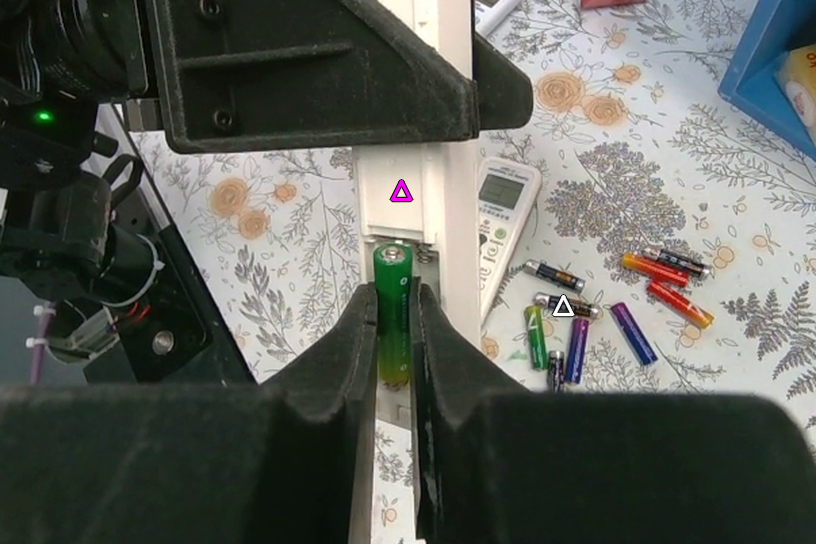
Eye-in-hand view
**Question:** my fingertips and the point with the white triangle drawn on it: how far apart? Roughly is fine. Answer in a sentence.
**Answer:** The gap from the gripper tips to the point with the white triangle drawn on it is around 10 in.

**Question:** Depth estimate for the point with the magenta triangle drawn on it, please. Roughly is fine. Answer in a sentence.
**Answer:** Along the camera's viewing axis, the point with the magenta triangle drawn on it is 5 in out.

